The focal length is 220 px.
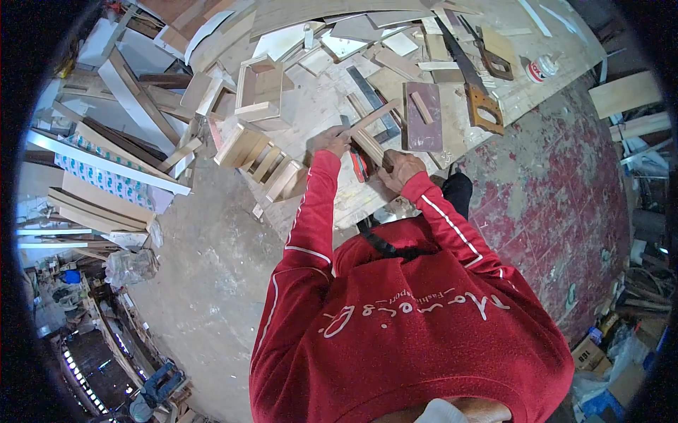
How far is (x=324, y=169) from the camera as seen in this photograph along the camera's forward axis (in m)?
0.423

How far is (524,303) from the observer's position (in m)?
0.202

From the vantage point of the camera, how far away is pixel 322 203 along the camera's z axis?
0.414 metres

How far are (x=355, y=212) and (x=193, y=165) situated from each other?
1619 millimetres

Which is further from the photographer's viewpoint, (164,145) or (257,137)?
(164,145)

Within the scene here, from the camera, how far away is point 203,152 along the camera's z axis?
139.8cm

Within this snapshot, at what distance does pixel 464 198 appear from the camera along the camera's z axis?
691 millimetres

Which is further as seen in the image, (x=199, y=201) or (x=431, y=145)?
(x=199, y=201)

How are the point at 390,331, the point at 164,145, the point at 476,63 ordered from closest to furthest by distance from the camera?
the point at 390,331
the point at 476,63
the point at 164,145

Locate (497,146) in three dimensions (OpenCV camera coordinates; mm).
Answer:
(892, -442, 1054)

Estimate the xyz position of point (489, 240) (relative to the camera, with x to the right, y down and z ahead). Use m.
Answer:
(0.854, 0.134, 1.139)

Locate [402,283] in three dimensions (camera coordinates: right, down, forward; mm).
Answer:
(71, 87, 281)

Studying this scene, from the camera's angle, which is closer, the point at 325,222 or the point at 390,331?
the point at 390,331

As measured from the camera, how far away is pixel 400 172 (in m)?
0.422

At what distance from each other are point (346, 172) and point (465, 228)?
33.6cm

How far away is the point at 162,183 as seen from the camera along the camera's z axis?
137.7cm

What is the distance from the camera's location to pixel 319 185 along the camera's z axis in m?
0.418

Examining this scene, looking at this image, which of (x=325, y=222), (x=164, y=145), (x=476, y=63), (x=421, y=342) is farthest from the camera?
(x=164, y=145)

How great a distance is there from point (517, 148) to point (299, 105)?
1324 mm

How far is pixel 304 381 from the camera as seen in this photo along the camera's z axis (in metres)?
0.159

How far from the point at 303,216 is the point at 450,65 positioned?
591 millimetres

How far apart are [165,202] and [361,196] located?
1968 mm

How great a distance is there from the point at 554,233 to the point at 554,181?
392 mm
